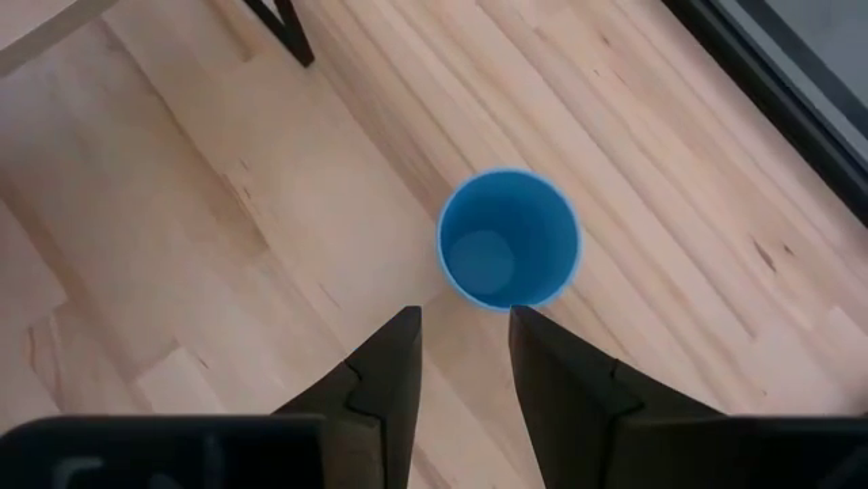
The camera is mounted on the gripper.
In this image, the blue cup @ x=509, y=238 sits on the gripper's right.
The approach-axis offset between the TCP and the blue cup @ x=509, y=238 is 21.9 centimeters.
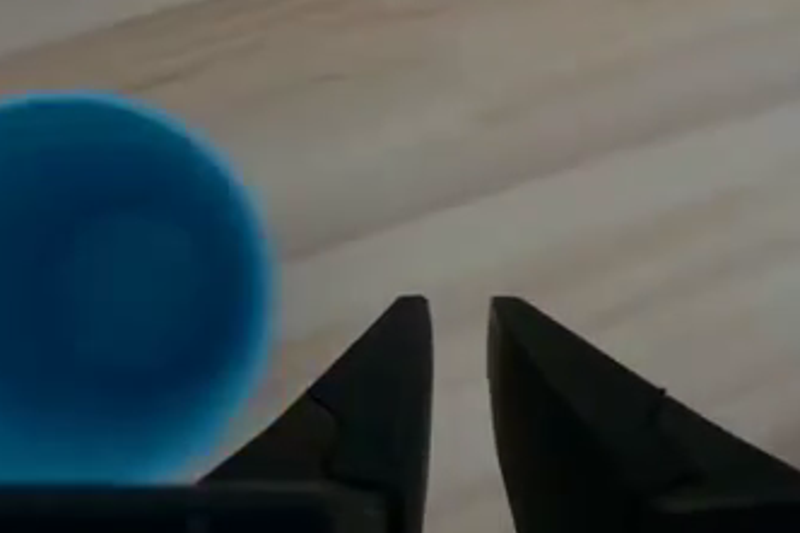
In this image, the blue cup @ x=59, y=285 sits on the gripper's left.
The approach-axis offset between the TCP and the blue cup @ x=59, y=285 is 11.4 centimeters.
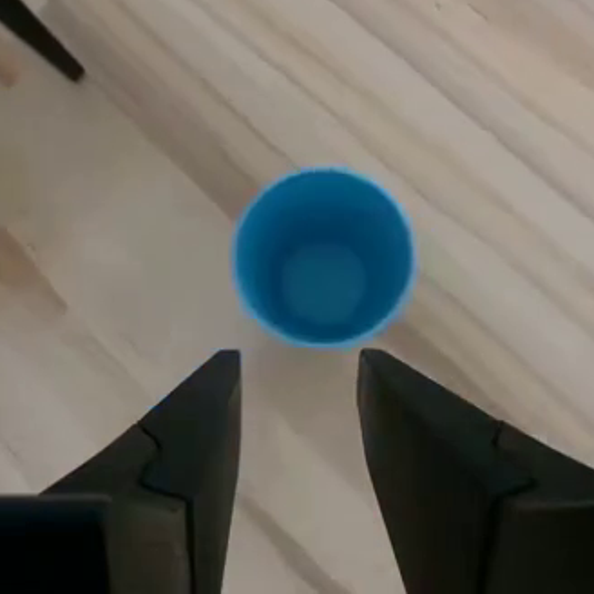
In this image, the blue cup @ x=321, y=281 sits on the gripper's right.
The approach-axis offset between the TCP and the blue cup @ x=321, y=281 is 23.1 centimeters.
